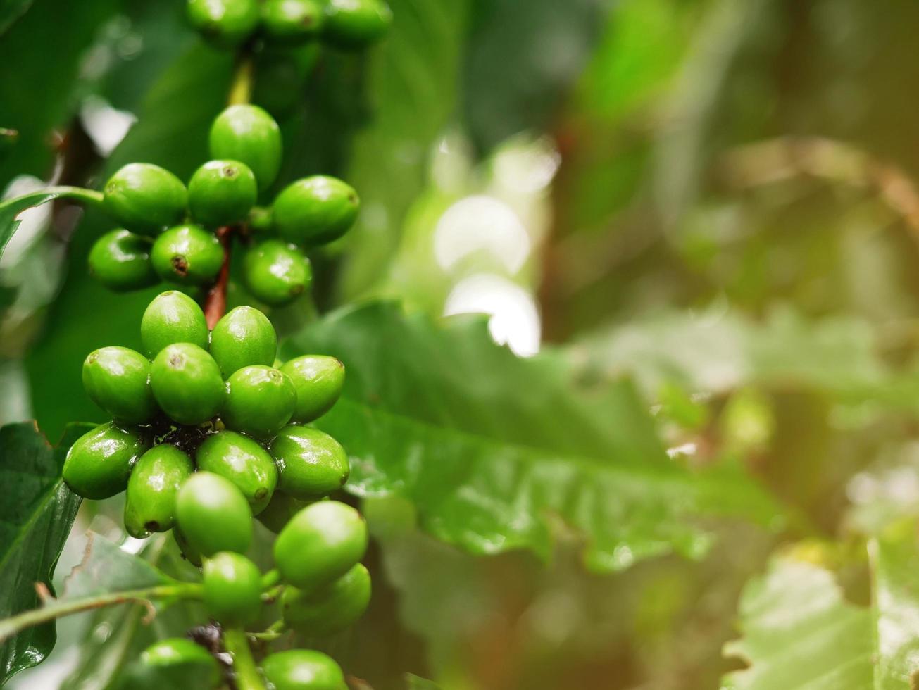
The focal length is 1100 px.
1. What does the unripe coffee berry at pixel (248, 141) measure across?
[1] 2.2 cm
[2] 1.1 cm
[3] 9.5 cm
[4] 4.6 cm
2
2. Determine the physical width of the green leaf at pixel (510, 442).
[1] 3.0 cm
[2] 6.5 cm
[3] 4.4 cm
3
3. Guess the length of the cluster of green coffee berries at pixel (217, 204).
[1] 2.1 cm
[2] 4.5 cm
2
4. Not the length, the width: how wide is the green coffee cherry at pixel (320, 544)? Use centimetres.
1.3 cm
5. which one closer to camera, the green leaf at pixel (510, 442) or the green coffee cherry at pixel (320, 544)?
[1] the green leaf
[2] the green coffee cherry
2
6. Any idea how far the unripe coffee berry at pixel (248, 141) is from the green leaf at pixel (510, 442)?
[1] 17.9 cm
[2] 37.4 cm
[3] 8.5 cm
3
